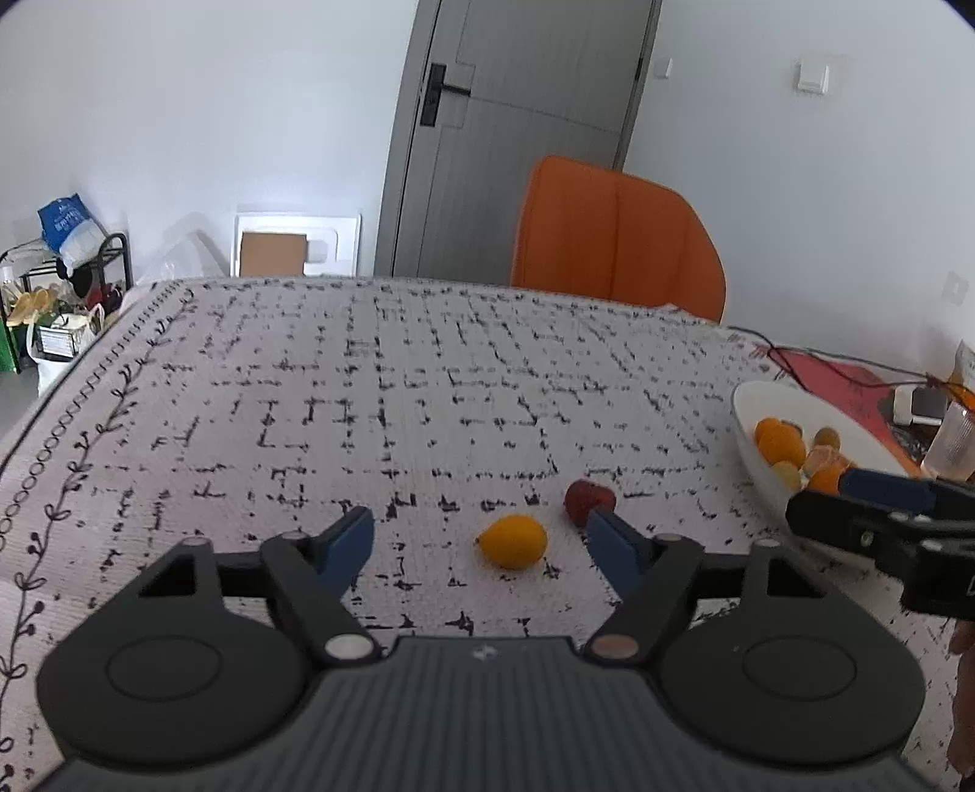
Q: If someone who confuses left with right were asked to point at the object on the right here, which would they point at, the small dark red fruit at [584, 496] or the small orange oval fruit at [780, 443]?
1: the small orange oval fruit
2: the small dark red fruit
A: 2
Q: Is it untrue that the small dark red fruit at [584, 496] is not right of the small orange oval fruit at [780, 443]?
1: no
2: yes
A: 1
